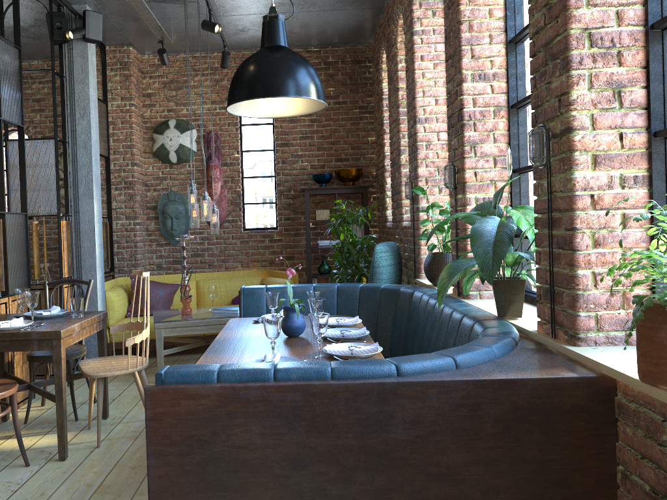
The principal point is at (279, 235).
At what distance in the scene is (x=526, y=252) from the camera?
91.0 inches

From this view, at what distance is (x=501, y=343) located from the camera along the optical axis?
1.96m

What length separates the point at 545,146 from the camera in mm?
1985

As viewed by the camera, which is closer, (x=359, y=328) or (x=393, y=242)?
(x=359, y=328)

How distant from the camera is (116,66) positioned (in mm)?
6341

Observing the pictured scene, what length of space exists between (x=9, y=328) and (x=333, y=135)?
172 inches

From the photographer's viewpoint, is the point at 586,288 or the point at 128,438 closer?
the point at 586,288

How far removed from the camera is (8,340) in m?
3.16

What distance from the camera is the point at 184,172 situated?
21.9 ft

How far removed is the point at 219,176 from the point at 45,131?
213 cm

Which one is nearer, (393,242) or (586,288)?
(586,288)

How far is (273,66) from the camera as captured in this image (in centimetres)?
276

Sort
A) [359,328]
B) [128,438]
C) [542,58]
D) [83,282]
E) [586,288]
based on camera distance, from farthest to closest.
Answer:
[83,282], [128,438], [359,328], [542,58], [586,288]

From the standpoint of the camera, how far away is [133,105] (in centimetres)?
635

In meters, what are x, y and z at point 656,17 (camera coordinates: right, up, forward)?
(1.20, 0.69, 1.82)

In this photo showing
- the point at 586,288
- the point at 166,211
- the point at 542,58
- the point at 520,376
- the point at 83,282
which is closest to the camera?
the point at 520,376

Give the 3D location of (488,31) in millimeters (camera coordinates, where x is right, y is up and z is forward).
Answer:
(1110, 1083, 3053)

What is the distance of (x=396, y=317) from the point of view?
12.3 ft

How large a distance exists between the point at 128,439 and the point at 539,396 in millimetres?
2576

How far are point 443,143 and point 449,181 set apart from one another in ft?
3.83

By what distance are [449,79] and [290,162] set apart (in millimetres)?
3455

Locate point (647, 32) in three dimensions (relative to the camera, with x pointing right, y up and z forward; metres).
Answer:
(1.17, 0.65, 1.83)

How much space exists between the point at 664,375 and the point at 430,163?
3.03 metres
